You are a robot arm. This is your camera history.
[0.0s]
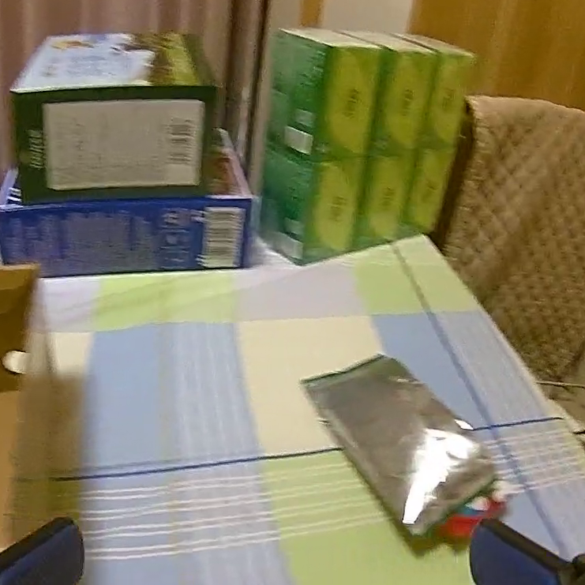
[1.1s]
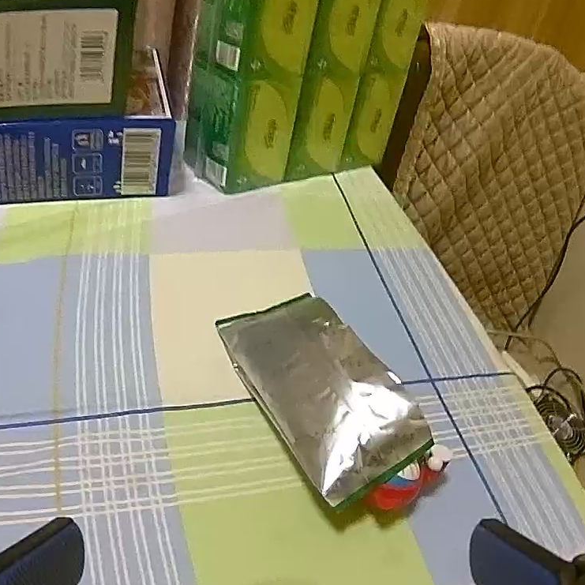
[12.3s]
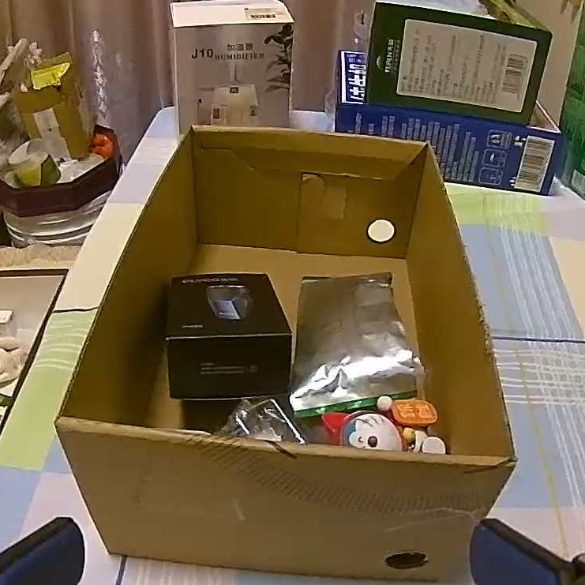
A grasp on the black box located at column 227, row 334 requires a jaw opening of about 0.078 metres.
